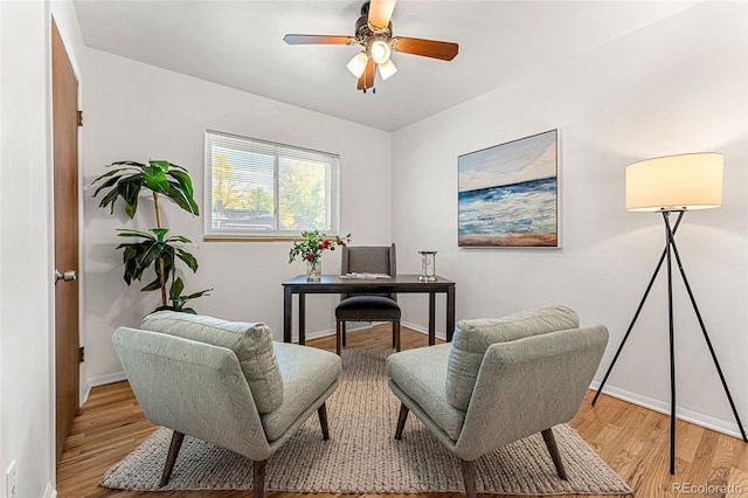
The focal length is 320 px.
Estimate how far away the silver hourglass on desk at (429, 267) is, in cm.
269.7
